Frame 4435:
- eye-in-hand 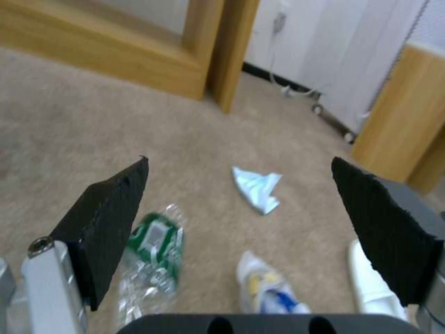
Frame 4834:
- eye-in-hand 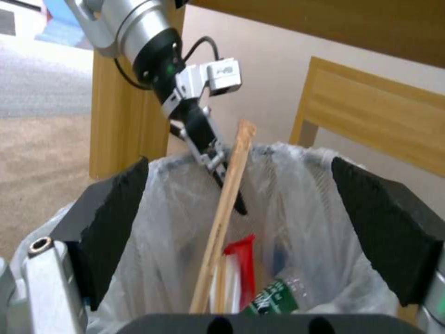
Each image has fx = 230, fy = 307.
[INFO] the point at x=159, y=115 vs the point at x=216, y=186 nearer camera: The point at x=216, y=186
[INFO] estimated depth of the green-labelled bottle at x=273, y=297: 231 millimeters
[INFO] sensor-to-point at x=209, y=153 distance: 250 millimeters
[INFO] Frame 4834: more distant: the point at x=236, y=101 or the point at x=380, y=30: The point at x=236, y=101
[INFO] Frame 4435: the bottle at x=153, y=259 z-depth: 280 millimeters
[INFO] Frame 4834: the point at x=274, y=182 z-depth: 264 millimeters
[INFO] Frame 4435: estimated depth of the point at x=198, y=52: 838 millimeters
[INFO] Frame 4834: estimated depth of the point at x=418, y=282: 76 millimeters
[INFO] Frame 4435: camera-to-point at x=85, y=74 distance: 643 millimeters
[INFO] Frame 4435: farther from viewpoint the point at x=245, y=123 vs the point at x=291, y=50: The point at x=291, y=50
